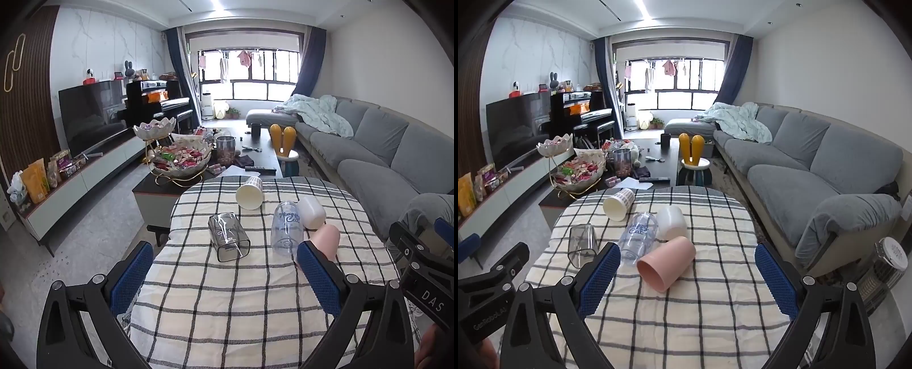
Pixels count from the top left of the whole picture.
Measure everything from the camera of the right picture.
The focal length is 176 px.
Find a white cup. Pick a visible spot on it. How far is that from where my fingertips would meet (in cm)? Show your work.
Where the fingertips would meet: pixel (689, 243), depth: about 12.9 cm
White cup: pixel (671, 221), depth: about 40.6 cm
Forward = object depth - fingertip depth = 40.6 - 12.9 = 27.7 cm
Right of the fingertips: about -3.8 cm
Down from the fingertips: about 2.5 cm
Straight-line distance = sqrt(forward^2 + right^2 + down^2) = sqrt(27.7^2 + (-3.8)^2 + 2.5^2) = 28.1 cm
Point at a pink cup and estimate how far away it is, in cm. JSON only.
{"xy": [666, 262], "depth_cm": 29.3}
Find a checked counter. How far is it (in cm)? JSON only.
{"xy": [713, 307], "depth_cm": 27.6}
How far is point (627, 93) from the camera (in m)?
3.996
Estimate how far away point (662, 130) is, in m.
4.381
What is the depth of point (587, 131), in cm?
234.4
